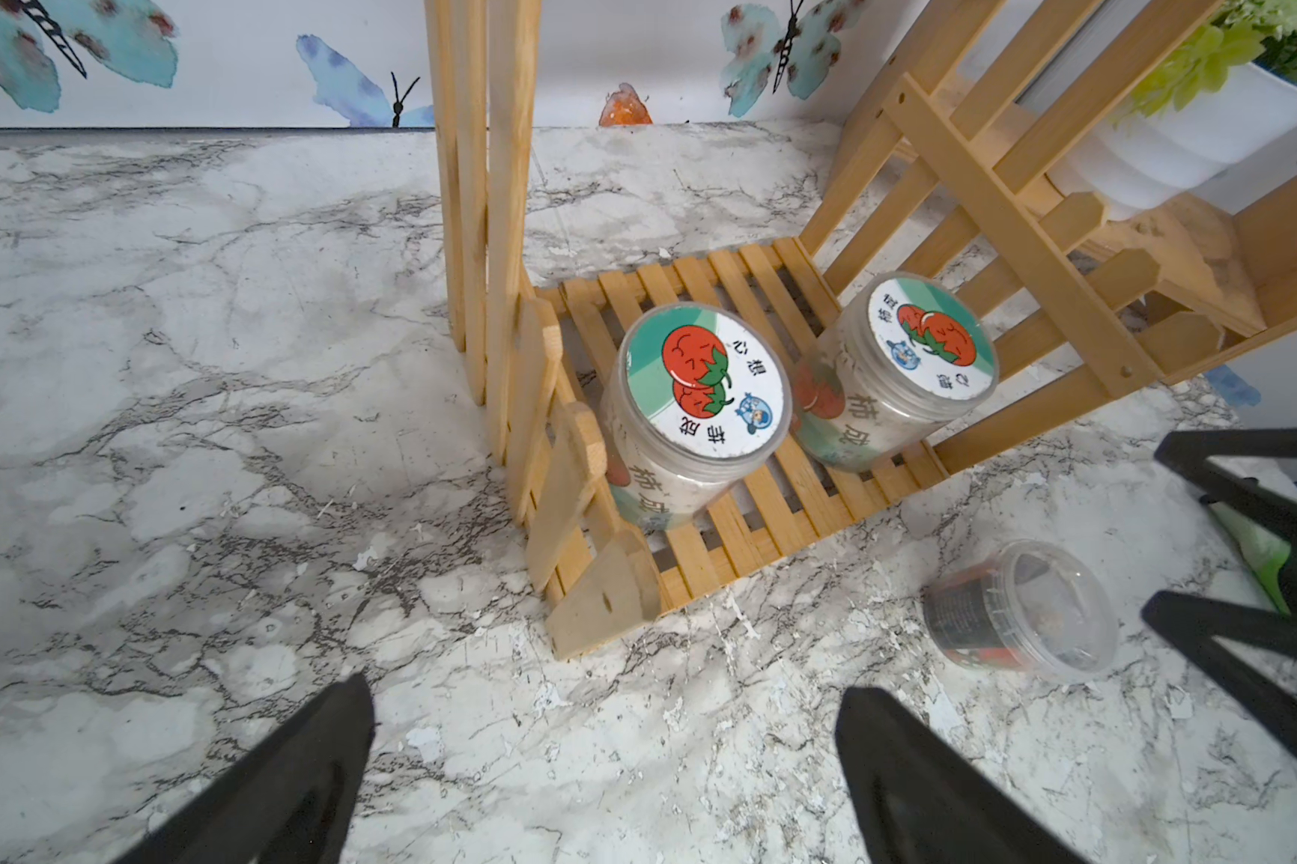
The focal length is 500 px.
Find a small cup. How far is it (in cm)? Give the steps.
Location: (1021, 612)
Endpoints: (1011, 669), (1032, 539)
Apparent size = √((1032 − 1011)² + (669 − 539)²) = 132 px
Physical size ≈ 6.8 cm
Depth = focal length × physical size / apparent size = 500 × 6.8 / 132 = 25.8 cm
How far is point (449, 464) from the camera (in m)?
0.295
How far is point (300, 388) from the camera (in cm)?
29.4
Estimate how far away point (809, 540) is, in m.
0.305
